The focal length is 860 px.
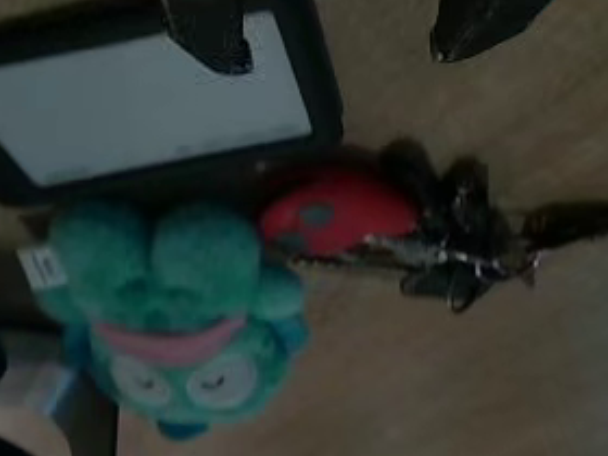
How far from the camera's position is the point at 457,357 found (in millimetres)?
422

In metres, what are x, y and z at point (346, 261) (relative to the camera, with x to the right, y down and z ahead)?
(0.015, 0.012, 0.319)

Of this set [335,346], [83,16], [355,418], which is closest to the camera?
[83,16]

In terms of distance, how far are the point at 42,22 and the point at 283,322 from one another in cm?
13.5

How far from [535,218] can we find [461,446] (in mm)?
274

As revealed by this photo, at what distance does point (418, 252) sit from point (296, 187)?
6.5 centimetres

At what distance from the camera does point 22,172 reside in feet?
0.82

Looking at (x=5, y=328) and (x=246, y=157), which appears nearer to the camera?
(x=246, y=157)

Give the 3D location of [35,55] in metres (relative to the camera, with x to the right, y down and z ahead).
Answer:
(-0.066, -0.042, 0.209)

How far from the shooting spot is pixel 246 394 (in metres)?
0.30

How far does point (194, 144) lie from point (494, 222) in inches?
4.52

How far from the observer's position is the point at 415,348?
40.6 cm

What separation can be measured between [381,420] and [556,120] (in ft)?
0.89

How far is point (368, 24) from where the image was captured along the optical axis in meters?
0.22

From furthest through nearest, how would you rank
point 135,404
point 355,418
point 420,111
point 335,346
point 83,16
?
1. point 355,418
2. point 335,346
3. point 135,404
4. point 420,111
5. point 83,16

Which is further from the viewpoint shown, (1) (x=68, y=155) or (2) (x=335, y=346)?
(2) (x=335, y=346)

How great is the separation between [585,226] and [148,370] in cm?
16.0

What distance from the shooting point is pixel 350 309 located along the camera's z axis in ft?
1.19

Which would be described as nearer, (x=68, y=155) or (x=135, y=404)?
(x=68, y=155)

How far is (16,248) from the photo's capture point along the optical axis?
0.30 metres

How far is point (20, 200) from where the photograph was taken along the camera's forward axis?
261mm

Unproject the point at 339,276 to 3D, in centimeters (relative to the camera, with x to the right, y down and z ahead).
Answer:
(1.4, 1.9, 33.6)

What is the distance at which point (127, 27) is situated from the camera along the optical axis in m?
0.20
